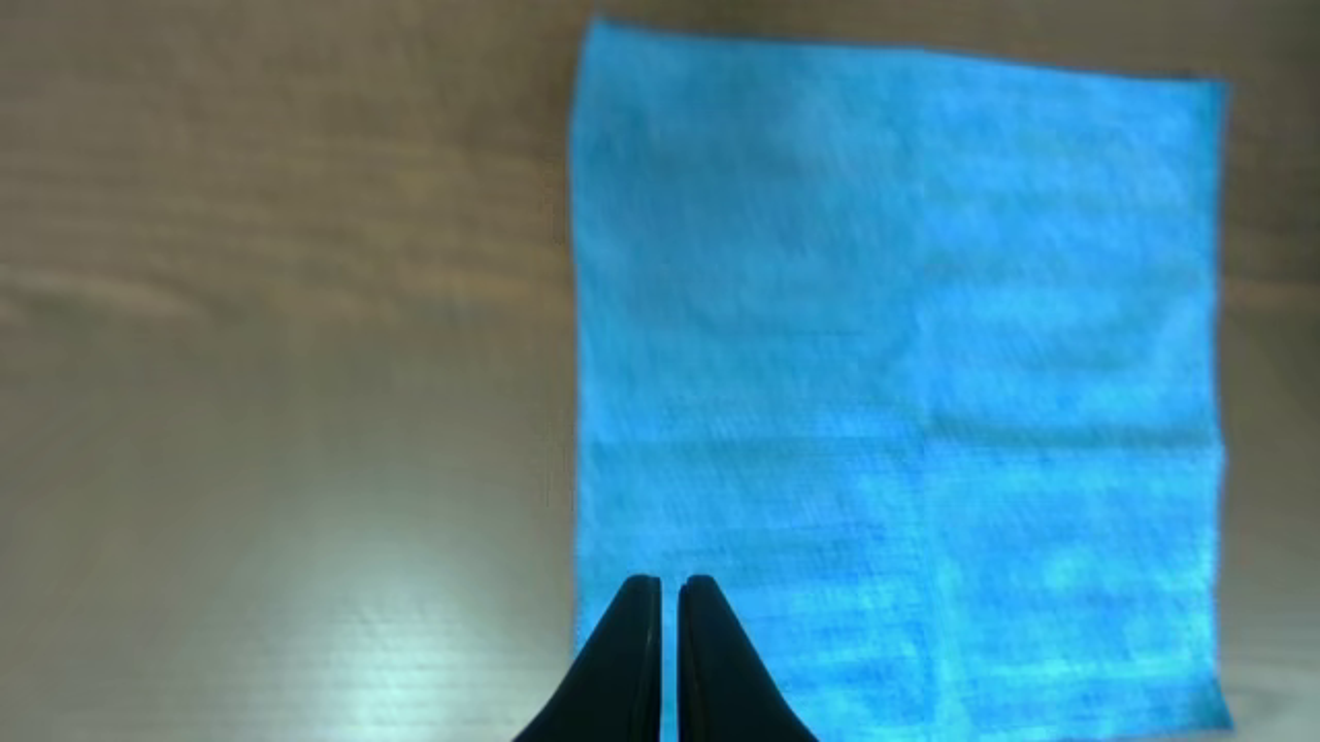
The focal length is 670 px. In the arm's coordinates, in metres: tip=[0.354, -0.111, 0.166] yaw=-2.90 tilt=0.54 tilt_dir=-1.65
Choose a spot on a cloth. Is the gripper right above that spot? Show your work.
Cloth: at (896, 238)
Where the gripper would land: (580, 476)
Error right in the picture ≈ 0.135 m
Error up in the picture ≈ 0.104 m
Picture right, in the arm's axes = (cos(yaw), sin(yaw)) = (cos(-2.90), sin(-2.90)) = (-0.971, -0.239)
Picture up, in the arm's axes = (-sin(yaw), cos(yaw)) = (0.239, -0.971)
Move = error right · picture right + error up · picture up = 0.135 · (-0.971, -0.239) + 0.104 · (0.239, -0.971) = (-0.106, -0.133) m
Target = tip + move = (0.354, -0.111) + (-0.106, -0.133) = (0.248, -0.244) m
Distance to move = √((-0.106)² + (-0.133)²) = 0.170 m
Lined up (within 0.02 m)? 0.170 ≥ 0.02, so no
